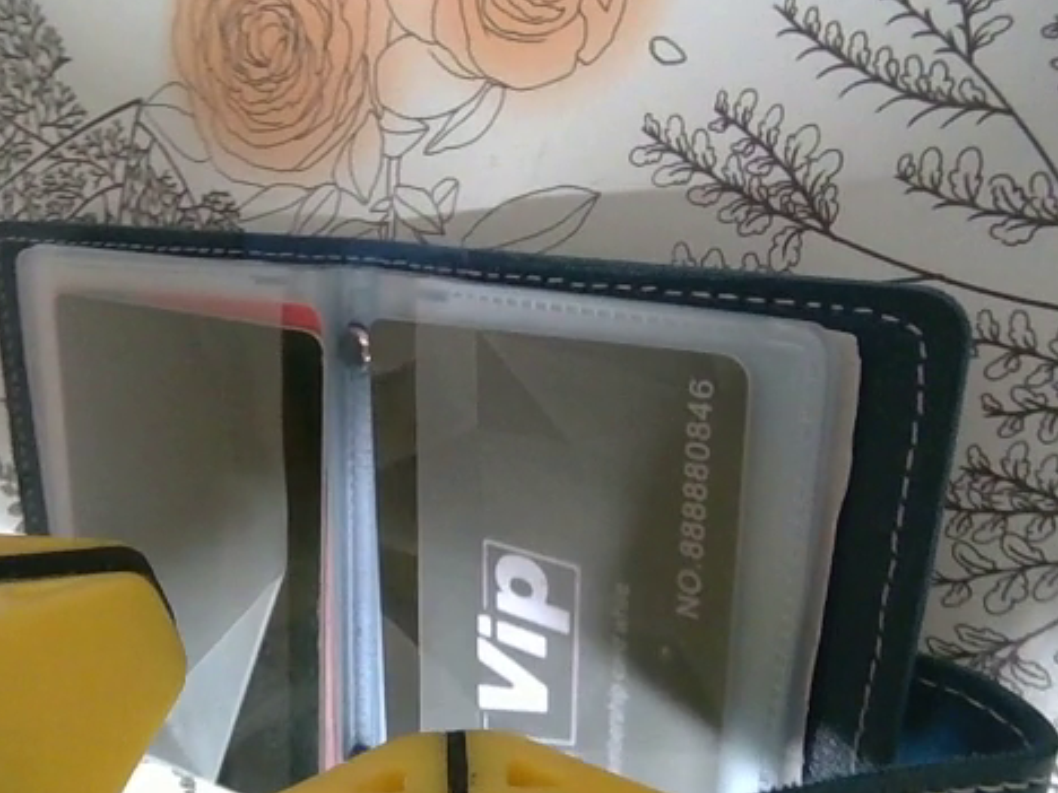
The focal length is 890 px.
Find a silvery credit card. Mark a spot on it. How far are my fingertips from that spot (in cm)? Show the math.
Where the fingertips would meet: pixel (456, 773), depth ≈ 9.3 cm
Silvery credit card: pixel (561, 473), depth ≈ 11.0 cm
Forward = object depth − fingertip depth = 11.0 − 9.3 = 1.7 cm
Right of the fingertips ≈ 1.3 cm
Down from the fingertips ≈ -3.1 cm
Total distance = √(forward² + right² + down²) = √(1.7² + 1.3² + (-3.1)²) = 3.8 cm
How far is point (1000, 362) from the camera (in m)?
0.10
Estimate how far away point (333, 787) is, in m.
0.08
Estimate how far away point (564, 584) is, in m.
0.11
